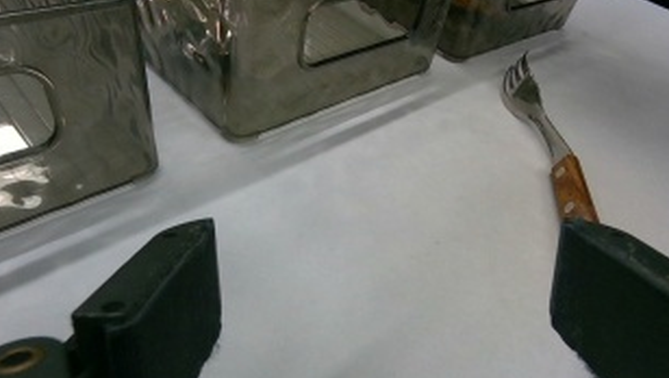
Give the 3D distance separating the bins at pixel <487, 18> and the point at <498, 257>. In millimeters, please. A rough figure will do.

179mm

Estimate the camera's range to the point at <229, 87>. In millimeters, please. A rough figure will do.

207mm

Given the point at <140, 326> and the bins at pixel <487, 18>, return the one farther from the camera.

the bins at pixel <487, 18>

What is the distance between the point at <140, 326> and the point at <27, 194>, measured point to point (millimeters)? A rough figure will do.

132mm

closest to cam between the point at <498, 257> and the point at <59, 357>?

the point at <59, 357>

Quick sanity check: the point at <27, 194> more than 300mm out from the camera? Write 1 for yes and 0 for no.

0

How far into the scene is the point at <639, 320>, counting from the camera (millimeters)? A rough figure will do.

72mm

